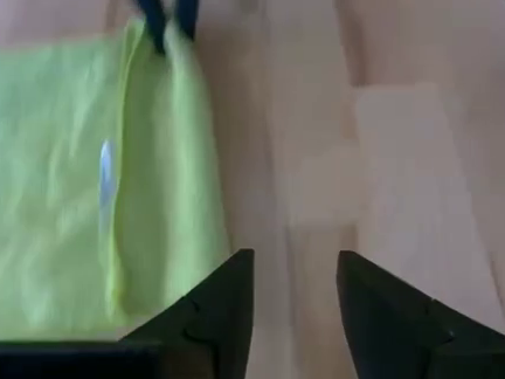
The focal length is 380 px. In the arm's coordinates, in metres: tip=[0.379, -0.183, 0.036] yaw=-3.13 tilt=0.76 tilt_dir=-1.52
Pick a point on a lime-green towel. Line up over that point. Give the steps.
Lime-green towel: at (59, 231)
Where the gripper would land: (298, 298)
Gap right in the image ≈ -0.106 m
Gap up in the image ≈ 0.029 m
Image right, in the arm's axes = (cos(yaw), sin(yaw)) = (cos(-3.13), sin(-3.13)) = (-1.000, -0.012)
Image up, in the arm's axes = (-sin(yaw), cos(yaw)) = (0.012, -1.000)
Move = gap right · image right + gap up · image up = -0.106 · (-1.000, -0.012) + 0.029 · (0.012, -1.000) = (0.106, -0.028) m
Goal = tip + move = (0.379, -0.183) + (0.106, -0.028) = (0.485, -0.211) m
Length of the move = √(0.106² + (-0.028)²) = 0.110 m
Already lined up (within 0.02 m)? 0.110 ≥ 0.02, so no
